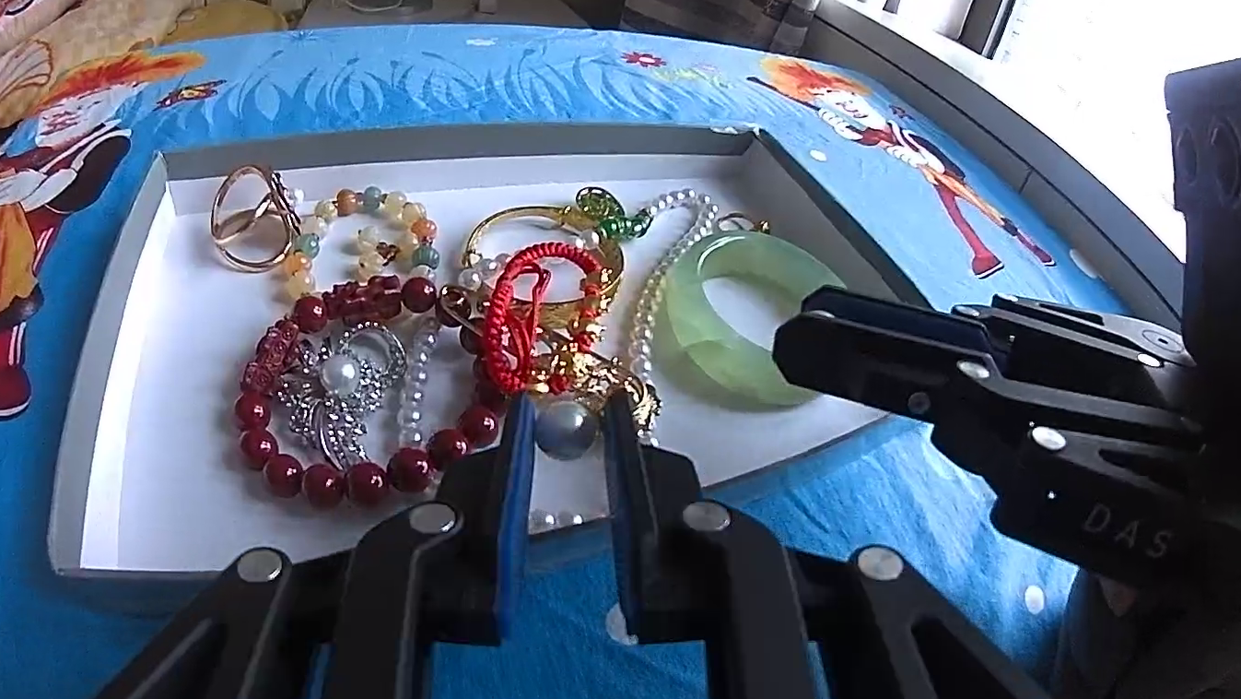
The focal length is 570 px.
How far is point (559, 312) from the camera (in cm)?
18.0
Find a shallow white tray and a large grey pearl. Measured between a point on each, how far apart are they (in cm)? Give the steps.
Shallow white tray: at (155, 494), depth ~ 11.7 cm
Large grey pearl: at (564, 423), depth ~ 12.1 cm
Difference across the image ~ 11.6 cm
Depth difference = 12.1 - 11.7 = 0.4 cm
Distance = sqrt(difference across the image**2 + depth difference**2) = sqrt(11.6**2 + 0.4**2) = 11.6 cm
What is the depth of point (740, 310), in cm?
21.8
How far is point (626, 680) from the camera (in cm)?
11.2
